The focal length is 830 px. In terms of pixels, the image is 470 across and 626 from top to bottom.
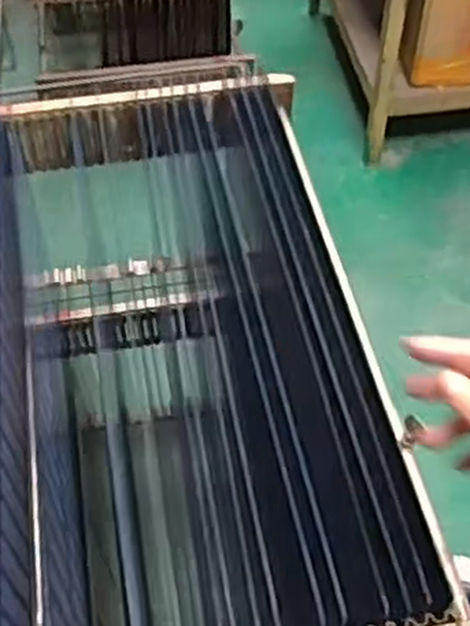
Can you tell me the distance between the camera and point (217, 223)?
1.036 meters

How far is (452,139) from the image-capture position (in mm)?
1778

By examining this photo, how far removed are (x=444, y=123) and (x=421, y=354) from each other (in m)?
1.405

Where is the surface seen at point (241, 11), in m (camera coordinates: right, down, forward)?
(0.016, -0.834, 2.385)

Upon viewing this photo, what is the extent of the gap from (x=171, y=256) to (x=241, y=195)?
4.91 inches

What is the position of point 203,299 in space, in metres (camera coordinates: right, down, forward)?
(-0.041, -0.016, 1.059)

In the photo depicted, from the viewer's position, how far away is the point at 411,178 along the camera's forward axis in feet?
5.661

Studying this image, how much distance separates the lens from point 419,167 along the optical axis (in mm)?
1739

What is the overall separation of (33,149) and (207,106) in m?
0.208

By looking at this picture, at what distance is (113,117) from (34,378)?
36.2 centimetres

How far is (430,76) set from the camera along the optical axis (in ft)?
5.327

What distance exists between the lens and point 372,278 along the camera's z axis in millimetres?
1661

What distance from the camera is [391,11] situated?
1.493 m

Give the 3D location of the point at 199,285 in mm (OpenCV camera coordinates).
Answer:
(-46, -33, 1060)

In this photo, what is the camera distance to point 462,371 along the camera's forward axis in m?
0.454

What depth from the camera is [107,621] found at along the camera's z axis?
3.371 feet
